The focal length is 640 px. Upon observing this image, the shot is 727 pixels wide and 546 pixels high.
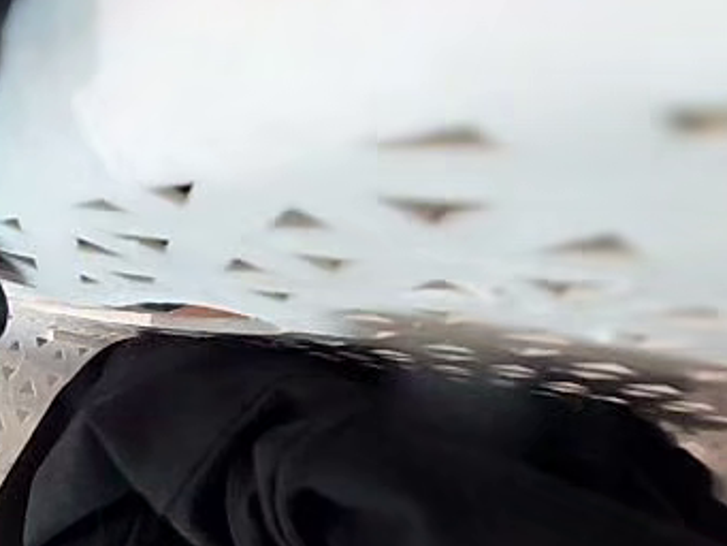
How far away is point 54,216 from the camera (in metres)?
0.079

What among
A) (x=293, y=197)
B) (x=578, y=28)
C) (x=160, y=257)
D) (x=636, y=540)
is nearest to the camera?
(x=578, y=28)

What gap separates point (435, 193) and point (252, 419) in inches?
3.61

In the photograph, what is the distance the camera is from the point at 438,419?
0.146m

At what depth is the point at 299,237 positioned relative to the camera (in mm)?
77

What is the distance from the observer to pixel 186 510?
13.7 centimetres

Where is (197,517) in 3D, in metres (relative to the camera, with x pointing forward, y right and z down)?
(0.138, -0.035, 0.052)

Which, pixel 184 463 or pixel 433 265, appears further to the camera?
pixel 184 463

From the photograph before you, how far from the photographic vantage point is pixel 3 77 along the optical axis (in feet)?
0.200

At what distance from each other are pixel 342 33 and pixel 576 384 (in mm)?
115

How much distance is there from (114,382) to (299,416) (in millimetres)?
56

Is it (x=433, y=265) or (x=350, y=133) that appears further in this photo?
(x=433, y=265)

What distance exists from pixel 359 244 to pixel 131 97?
32mm

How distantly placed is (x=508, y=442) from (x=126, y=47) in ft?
0.407

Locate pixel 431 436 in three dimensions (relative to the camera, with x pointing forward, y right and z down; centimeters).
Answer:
(12.9, 1.2, 3.0)

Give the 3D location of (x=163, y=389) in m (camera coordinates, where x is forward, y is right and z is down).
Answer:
(0.155, -0.049, 0.029)

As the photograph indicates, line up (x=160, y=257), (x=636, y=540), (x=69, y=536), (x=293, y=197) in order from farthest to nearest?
(x=69, y=536), (x=636, y=540), (x=160, y=257), (x=293, y=197)

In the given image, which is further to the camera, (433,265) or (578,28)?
(433,265)

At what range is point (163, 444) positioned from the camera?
0.147 metres

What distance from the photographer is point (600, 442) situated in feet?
0.528

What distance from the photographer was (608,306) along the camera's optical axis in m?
0.089

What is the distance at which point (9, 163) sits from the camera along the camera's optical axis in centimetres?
6.9

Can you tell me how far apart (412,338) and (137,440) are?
2.95 inches
